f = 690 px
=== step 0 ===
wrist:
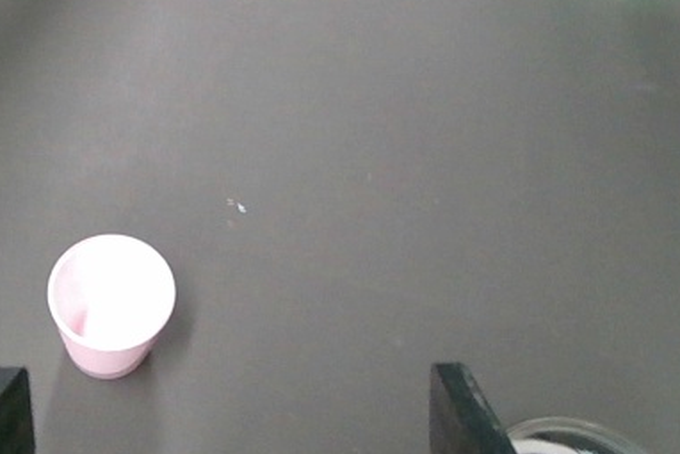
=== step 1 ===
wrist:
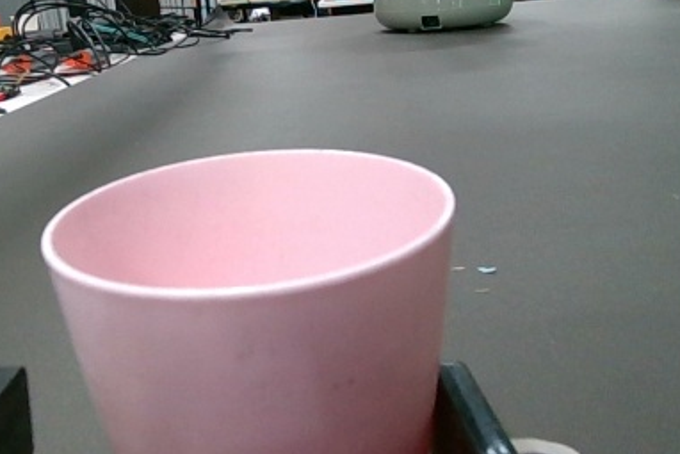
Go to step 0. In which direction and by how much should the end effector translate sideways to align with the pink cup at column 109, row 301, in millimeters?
left by 108 mm
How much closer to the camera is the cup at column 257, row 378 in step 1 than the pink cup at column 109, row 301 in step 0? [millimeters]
379 mm
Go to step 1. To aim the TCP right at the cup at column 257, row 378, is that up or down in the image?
up
